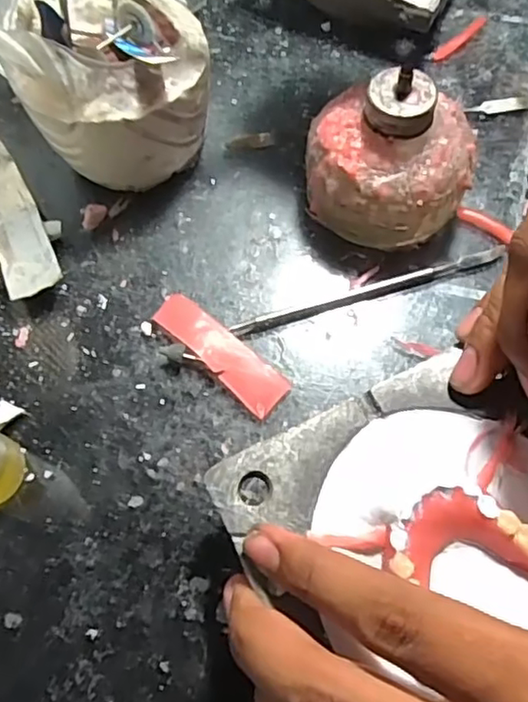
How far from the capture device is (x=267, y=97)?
0.335m

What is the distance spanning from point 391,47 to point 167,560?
0.300 m

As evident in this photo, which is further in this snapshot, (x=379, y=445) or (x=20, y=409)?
(x=20, y=409)

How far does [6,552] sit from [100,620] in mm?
47

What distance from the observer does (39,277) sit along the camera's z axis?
0.281 metres

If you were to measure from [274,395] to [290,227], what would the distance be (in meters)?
0.087

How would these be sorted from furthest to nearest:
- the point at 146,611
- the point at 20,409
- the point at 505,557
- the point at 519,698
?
the point at 20,409, the point at 146,611, the point at 505,557, the point at 519,698

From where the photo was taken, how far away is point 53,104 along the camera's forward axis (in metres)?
0.246

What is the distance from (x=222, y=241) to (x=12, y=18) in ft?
0.452

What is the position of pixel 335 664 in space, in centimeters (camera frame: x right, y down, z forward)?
(2.0, 8.6, 18.3)

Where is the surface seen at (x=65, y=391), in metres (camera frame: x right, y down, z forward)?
(-0.088, 0.017, 0.275)

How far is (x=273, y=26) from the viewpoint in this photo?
355 mm

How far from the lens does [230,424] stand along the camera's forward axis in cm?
27.0

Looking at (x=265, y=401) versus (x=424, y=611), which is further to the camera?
(x=265, y=401)

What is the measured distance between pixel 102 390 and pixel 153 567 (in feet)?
0.251

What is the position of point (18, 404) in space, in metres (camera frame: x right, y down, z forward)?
(-0.108, 0.023, 0.272)

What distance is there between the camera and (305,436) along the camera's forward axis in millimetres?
226

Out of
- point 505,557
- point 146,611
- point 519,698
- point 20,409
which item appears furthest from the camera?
point 20,409

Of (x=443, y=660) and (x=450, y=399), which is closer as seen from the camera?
(x=443, y=660)

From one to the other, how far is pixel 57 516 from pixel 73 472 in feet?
0.058

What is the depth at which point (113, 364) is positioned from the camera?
0.280m

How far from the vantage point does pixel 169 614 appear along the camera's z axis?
245mm

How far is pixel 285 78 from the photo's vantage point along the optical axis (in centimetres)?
34.0
